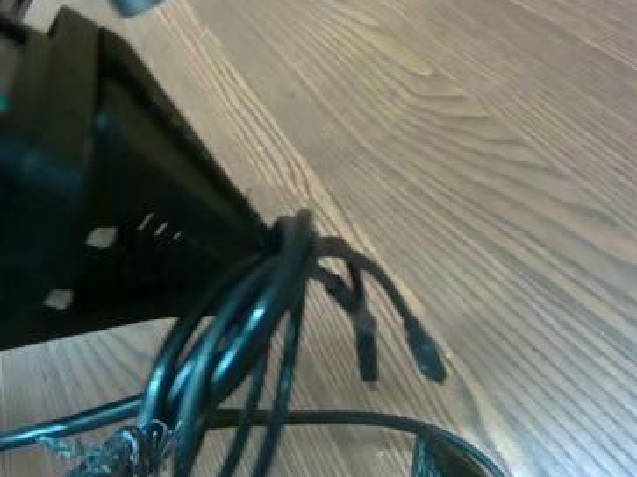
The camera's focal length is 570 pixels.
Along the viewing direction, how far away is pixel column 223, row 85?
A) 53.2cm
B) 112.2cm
A
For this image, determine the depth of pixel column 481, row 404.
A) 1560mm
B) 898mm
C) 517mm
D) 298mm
D
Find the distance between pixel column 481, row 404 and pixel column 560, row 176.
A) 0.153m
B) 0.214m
A
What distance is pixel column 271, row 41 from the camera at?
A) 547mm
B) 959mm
A
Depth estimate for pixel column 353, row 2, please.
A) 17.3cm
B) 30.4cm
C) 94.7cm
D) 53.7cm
D
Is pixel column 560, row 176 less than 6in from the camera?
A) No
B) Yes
A
